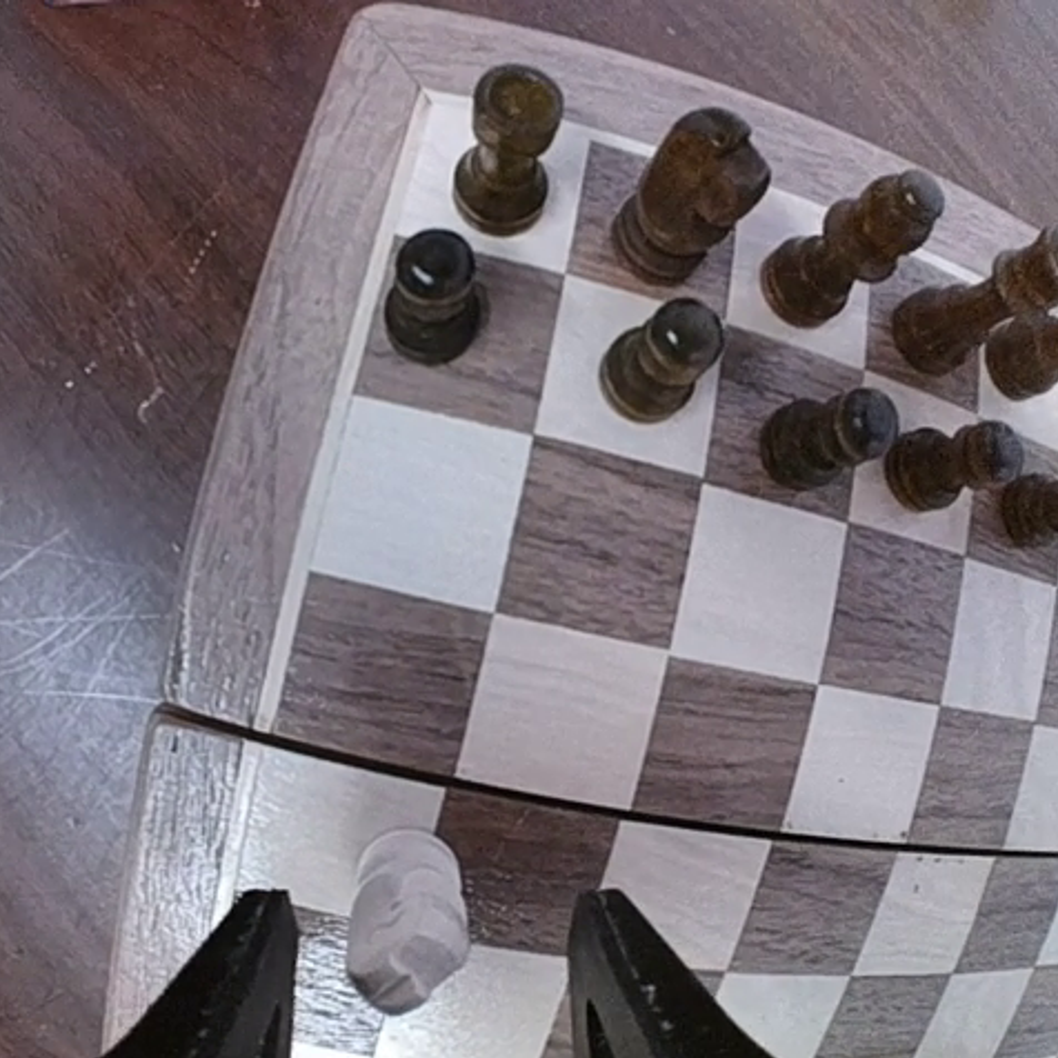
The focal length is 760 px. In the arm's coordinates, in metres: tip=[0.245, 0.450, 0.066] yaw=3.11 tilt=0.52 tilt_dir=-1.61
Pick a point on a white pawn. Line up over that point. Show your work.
White pawn: at (405, 950)
Where the gripper would land: (432, 931)
Error right in the image ≈ -0.003 m
Error up in the image ≈ 0.002 m
Image right, in the arm's axes = (cos(yaw), sin(yaw)) = (cos(3.11), sin(3.11)) = (-1.000, 0.032)
Image up, in the arm's axes = (-sin(yaw), cos(yaw)) = (-0.032, -1.000)
Move = error right × image right + error up × image up = -0.003 × (-1.000, 0.032) + 0.002 × (-0.032, -1.000) = (0.003, -0.002) m
New position = tip + move = (0.245, 0.450) + (0.003, -0.002) = (0.248, 0.448) m
Distance to move = √(0.003² + (-0.002)²) = 0.004 m
Lined up already (within 0.02 m)? 0.004 < 0.02, so yes
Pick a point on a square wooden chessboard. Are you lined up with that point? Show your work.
Square wooden chessboard: at (465, 579)
Where the gripper would land: (432, 931)
Error right in the image ≈ 0.006 m
Error up in the image ≈ 0.048 m
Image right, in the arm's axes = (cos(yaw), sin(yaw)) = (cos(3.11), sin(3.11)) = (-1.000, 0.032)
Image up, in the arm's axes = (-sin(yaw), cos(yaw)) = (-0.032, -1.000)
Move = error right × image right + error up × image up = 0.006 × (-1.000, 0.032) + 0.048 × (-0.032, -1.000) = (-0.008, -0.048) m
New position = tip + move = (0.245, 0.450) + (-0.008, -0.048) = (0.237, 0.402) m
Distance to move = √((-0.008)² + (-0.048)²) = 0.049 m
Lined up (within 0.02 m)? 0.049 ≥ 0.02, so no
